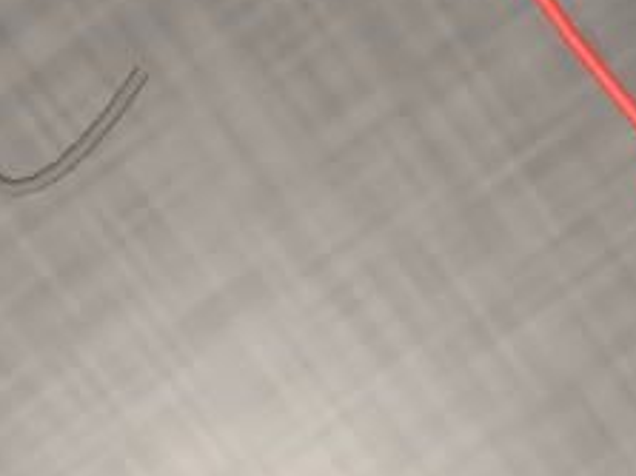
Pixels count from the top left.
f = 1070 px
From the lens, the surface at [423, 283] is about 234 mm away.
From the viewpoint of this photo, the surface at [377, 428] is 237 mm away.
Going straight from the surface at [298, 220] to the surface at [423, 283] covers 31 mm.
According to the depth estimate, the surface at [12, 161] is 237 mm from the camera.
